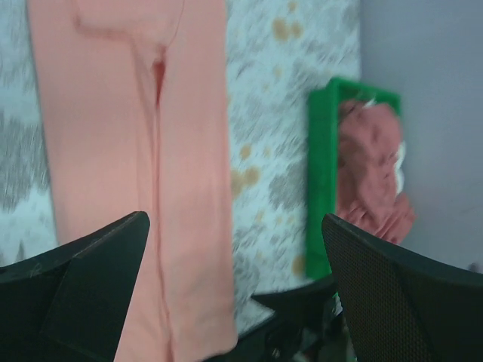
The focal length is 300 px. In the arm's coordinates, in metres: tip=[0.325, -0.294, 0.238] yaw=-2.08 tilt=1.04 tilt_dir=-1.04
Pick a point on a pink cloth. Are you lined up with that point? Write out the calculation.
Pink cloth: pixel (131, 71)
Spot straight below the gripper: (100, 194)
Error right in the picture ≈ 0.034 m
Error up in the picture ≈ 0.137 m
Picture right, in the arm's axes = (cos(yaw), sin(yaw)) = (cos(-2.08), sin(-2.08)) = (-0.487, -0.873)
Picture up, in the arm's axes = (-sin(yaw), cos(yaw)) = (0.873, -0.487)
Move = error right × picture right + error up × picture up = 0.034 × (-0.487, -0.873) + 0.137 × (0.873, -0.487) = (0.103, -0.096) m
Target = tip + move = (0.325, -0.294) + (0.103, -0.096) = (0.428, -0.390) m
Length of the move = √(0.103² + (-0.096)²) = 0.141 m
Lined up (within 0.02 m)? 0.141 ≥ 0.02, so no
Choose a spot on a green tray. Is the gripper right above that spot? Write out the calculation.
Green tray: pixel (324, 101)
Spot straight below the gripper: (100, 194)
Error right in the picture ≈ 0.342 m
Error up in the picture ≈ 0.142 m
Picture right, in the arm's axes = (cos(yaw), sin(yaw)) = (cos(-2.08), sin(-2.08)) = (-0.487, -0.873)
Picture up, in the arm's axes = (-sin(yaw), cos(yaw)) = (0.873, -0.487)
Move = error right × picture right + error up × picture up = 0.342 × (-0.487, -0.873) + 0.142 × (0.873, -0.487) = (-0.043, -0.368) m
Target = tip + move = (0.325, -0.294) + (-0.043, -0.368) = (0.282, -0.662) m
Length of the move = √((-0.043)² + (-0.368)²) = 0.371 m
Lined up (within 0.02 m)? 0.371 ≥ 0.02, so no
